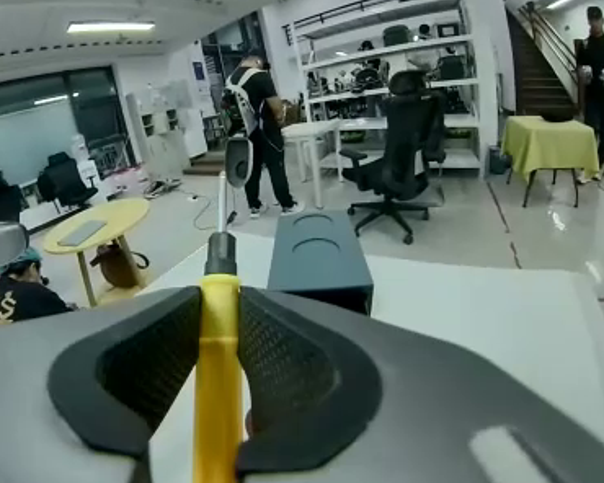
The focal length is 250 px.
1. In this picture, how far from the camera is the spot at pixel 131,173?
~3459 millimetres
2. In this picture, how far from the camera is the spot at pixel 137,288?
~1202 millimetres
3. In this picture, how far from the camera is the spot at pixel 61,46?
~1838 millimetres
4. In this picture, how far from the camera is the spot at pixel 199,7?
~2367 millimetres
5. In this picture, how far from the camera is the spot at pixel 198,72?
~4591 millimetres
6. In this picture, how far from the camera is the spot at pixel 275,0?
~2639 millimetres
